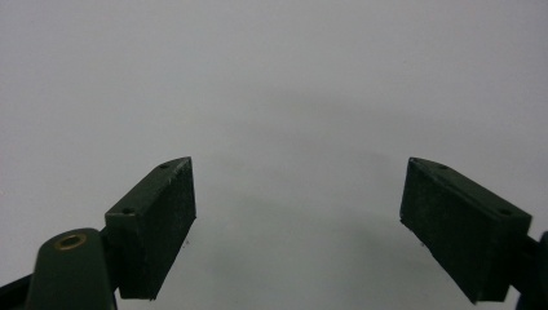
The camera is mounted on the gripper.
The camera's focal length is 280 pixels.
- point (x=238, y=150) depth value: 138 millimeters
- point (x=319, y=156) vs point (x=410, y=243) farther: point (x=319, y=156)
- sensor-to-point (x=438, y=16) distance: 198 millimeters
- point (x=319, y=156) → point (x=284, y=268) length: 54 millimeters
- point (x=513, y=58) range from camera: 173 millimeters
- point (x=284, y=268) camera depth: 109 millimeters
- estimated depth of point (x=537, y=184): 127 millimeters
